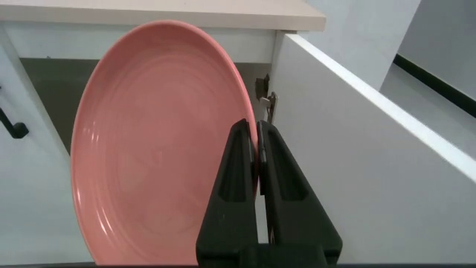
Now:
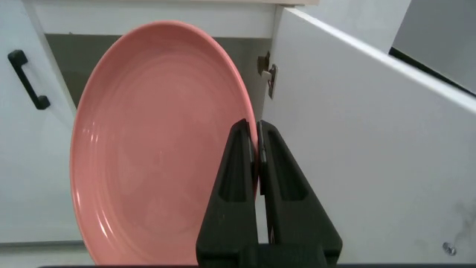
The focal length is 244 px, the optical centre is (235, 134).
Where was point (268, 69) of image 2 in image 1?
[267, 96]
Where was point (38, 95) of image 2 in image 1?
[13, 123]
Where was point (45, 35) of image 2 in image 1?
[20, 59]
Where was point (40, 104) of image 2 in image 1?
[17, 133]
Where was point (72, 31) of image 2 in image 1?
[49, 56]
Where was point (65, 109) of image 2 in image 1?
[45, 135]
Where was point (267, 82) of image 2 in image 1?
[266, 109]
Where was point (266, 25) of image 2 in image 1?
[266, 50]
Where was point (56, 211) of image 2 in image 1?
[42, 235]
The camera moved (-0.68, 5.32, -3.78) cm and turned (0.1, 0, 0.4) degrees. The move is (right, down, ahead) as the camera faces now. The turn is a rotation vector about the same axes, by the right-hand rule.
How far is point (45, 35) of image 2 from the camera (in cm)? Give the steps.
Match in image 1: (20, 59)
Lens distortion: small
With the camera's turn undone = (20, 59) rotated by (-0.1, 0, -0.4) degrees = (20, 61)
Disparity in y = 61 - 35 = 26 px
Pixels from centre = 61 - 134 = -73 px
Depth = (focal length · move down - pixels from centre · move ahead) / disparity = (244 · 5.32 - (-73) · (-3.78)) / 26 = (1298.08 - 275.94) / 26 = 1022.14 / 26 = 39.3 cm
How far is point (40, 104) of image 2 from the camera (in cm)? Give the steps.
Match in image 1: (17, 133)
Lens distortion: small
With the camera's turn undone = (17, 133) rotated by (-0.1, 0, -0.4) degrees = (17, 135)
Disparity in y = 135 - 104 = 31 px
Pixels from centre = 135 - 134 = 1 px
Depth = (focal length · move down - pixels from centre · move ahead) / disparity = (244 · 5.32 - 1 · (-3.78)) / 31 = (1298.08 - (-3.78)) / 31 = 1301.86 / 31 = 42.0 cm
